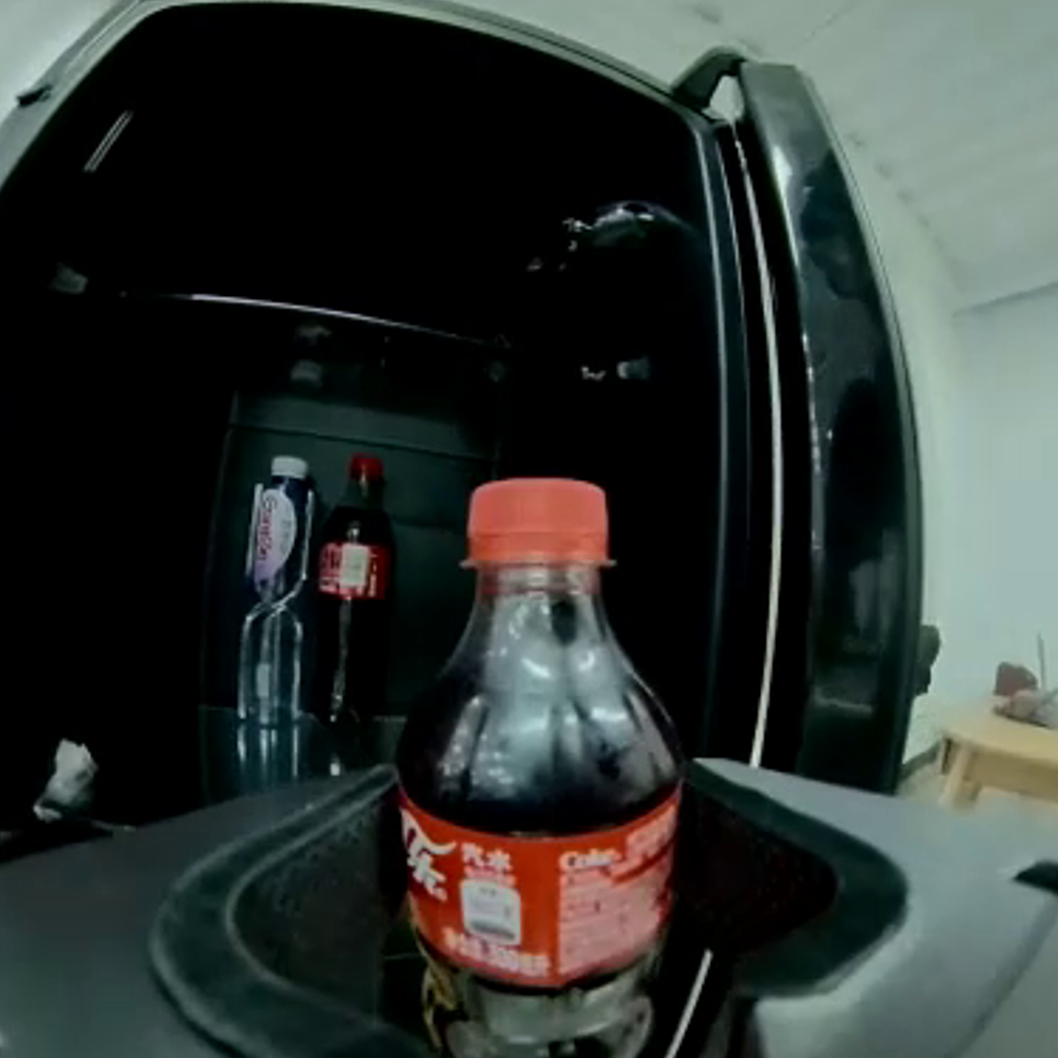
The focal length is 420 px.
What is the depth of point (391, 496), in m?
0.430
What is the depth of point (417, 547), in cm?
43.6
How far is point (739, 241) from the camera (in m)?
0.158
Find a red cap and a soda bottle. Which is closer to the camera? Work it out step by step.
Red cap: at (516, 519), depth ≈ 8.0 cm
Soda bottle: at (357, 533), depth ≈ 35.6 cm
Compare the depths: 8.0 < 35.6
Closer: red cap
